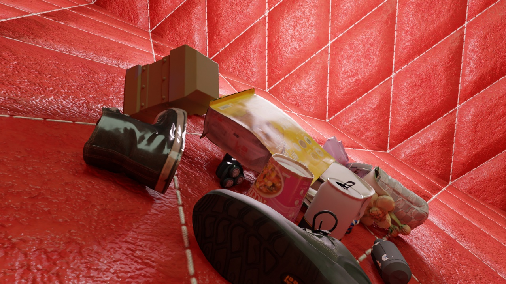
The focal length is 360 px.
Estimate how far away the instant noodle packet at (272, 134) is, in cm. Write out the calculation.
Edge pixels: (211, 101), (319, 177)
Actual size ≈ 24.7 cm
Size in the image = sqrt((319 - 211)^2 + (177 - 101)^2) = 132 px
Distance = focal length * actual size / size in the image = 360 * 24.7 / 132 = 67.4 cm
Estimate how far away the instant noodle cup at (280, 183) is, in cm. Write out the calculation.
Edge pixels: (256, 178), (302, 205)
Actual size ≈ 8.0 cm
Size in the image = sqrt((302 - 256)^2 + (205 - 178)^2) = 53 px
Distance = focal length * actual size / size in the image = 360 * 8.0 / 53 = 54.3 cm
